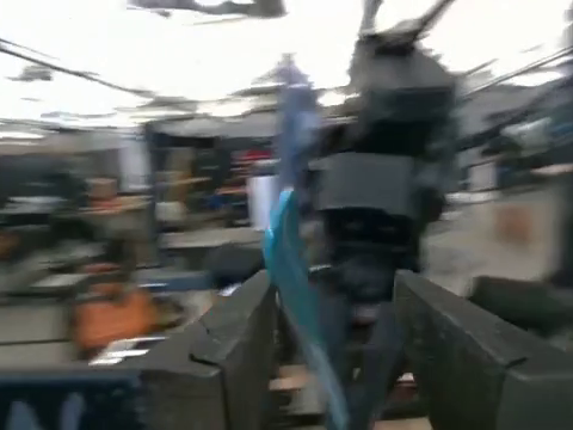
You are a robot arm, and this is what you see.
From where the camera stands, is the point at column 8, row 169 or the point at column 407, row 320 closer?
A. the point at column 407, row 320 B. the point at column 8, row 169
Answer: A
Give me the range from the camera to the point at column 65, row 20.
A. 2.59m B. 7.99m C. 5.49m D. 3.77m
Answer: D
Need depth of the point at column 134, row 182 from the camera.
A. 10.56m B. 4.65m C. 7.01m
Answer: B
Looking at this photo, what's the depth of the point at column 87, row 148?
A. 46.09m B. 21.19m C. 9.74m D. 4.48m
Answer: D
